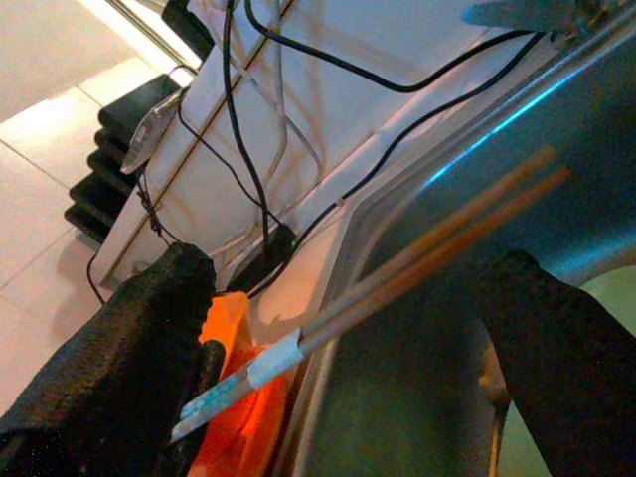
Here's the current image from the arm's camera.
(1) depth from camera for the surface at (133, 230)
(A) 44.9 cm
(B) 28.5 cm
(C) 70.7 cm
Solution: C
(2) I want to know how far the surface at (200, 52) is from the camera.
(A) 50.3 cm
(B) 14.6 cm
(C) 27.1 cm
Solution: A
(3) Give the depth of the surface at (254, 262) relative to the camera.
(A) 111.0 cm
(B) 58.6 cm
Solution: B
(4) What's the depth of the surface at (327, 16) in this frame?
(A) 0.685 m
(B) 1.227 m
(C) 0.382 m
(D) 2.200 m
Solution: C
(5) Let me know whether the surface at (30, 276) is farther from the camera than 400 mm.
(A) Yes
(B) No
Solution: A
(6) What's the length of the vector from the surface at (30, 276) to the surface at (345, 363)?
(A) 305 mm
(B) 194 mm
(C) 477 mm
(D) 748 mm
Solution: D
